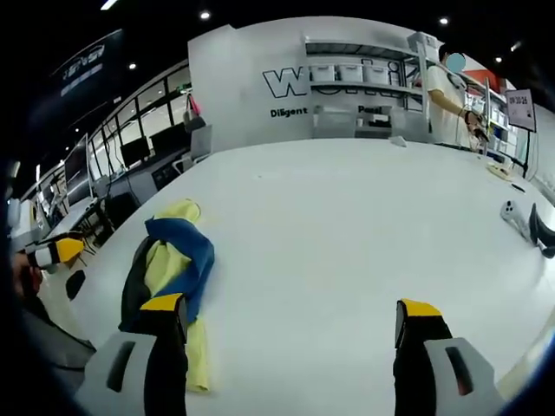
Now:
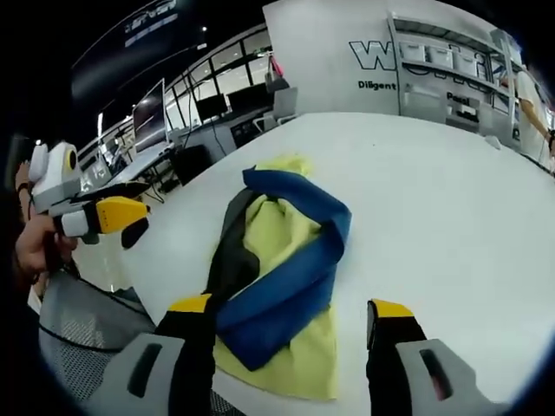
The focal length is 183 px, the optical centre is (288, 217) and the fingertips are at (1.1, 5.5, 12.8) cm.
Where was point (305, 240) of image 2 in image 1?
[177, 272]
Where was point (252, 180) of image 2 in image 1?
[151, 229]
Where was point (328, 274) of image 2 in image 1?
[192, 296]
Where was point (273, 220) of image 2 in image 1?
[162, 260]
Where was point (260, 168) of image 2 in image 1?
[157, 218]
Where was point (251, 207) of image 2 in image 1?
[150, 251]
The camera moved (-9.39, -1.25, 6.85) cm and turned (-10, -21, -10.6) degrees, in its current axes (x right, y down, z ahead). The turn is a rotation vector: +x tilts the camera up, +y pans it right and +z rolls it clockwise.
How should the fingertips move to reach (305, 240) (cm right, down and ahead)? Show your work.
Same point in image 1: (177, 272)
Lens distortion: too large to triangulate
Estimated depth ~ 19.7 cm
Right of the camera = (x - centre x) * depth / focal length = (305 - 288) * 19.7 / 183 = 1.8 cm
Down from the camera = (y - centre y) * depth / focal length = (240 - 217) * 19.7 / 183 = 2.5 cm
Offset = (right, down, depth) - fingertips = (1.8, 2.5, 19.7) - (1.1, 5.5, 12.8) = (0.7, -3.0, 6.9) cm
If I closed now, would that point be between the fingertips? no
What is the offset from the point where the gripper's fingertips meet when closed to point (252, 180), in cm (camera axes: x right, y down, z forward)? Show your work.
Same point in image 1: (151, 229)
Lens distortion: too large to triangulate
Estimated depth ~ 31.7 cm
Right of the camera = (x - centre x) * depth / focal length = (252 - 288) * 31.7 / 183 = -6.2 cm
Down from the camera = (y - centre y) * depth / focal length = (180 - 217) * 31.7 / 183 = -6.4 cm
Offset = (right, down, depth) - fingertips = (-6.2, -6.4, 31.7) - (1.1, 5.5, 12.8) = (-7.3, -11.9, 18.9) cm
If I closed now, would that point be between the fingertips? no
